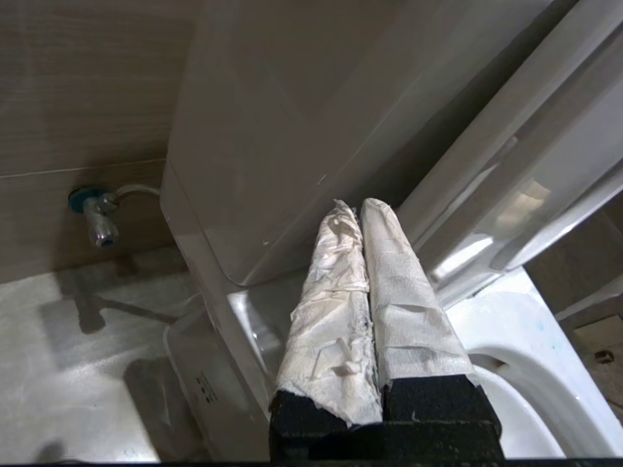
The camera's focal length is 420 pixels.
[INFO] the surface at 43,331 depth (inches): 27.1
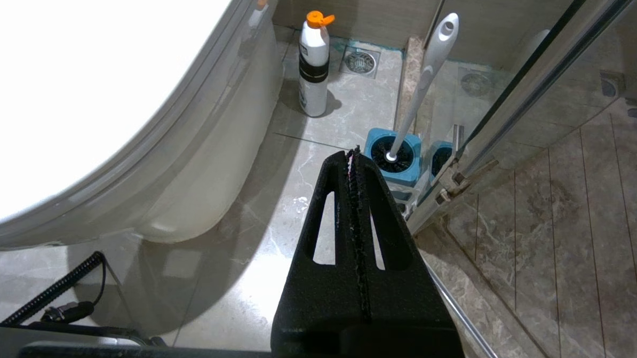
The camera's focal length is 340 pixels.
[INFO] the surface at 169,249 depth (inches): 26.9
